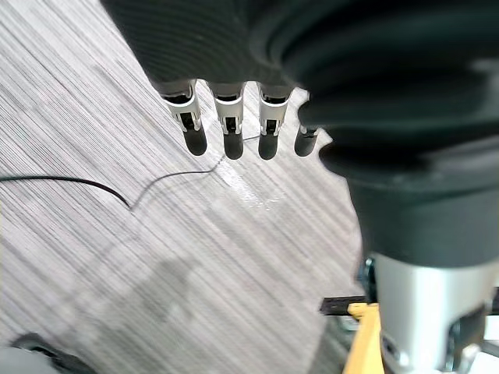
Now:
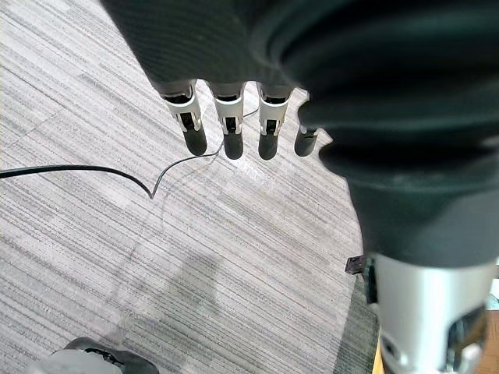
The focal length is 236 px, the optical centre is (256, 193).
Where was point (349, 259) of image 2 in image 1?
[324, 298]
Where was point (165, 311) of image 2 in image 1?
[124, 321]
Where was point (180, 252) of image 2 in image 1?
[153, 261]
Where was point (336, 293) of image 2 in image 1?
[304, 331]
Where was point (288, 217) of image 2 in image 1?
[271, 244]
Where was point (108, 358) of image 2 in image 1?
[54, 361]
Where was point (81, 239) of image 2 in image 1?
[55, 229]
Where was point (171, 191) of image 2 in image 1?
[158, 197]
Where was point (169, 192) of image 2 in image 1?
[156, 197]
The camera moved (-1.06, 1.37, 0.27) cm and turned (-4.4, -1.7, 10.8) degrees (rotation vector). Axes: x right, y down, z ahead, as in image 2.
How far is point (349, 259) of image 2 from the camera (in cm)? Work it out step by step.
Match in image 1: (324, 298)
Lens distortion: small
Corrected for the turn = (324, 298) rotated by (4.4, 1.7, -10.8) degrees = (346, 263)
Parallax in y = 263 - 259 = 4 px, too small to triangulate
Depth by eye: about 74.4 cm
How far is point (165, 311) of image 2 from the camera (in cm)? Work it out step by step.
Match in image 1: (124, 321)
Lens distortion: small
Corrected for the turn = (124, 321) rotated by (4.4, 1.7, -10.8) degrees = (161, 317)
Parallax in y = 317 - 311 = 6 px, too small to triangulate
Depth by eye: about 51.8 cm
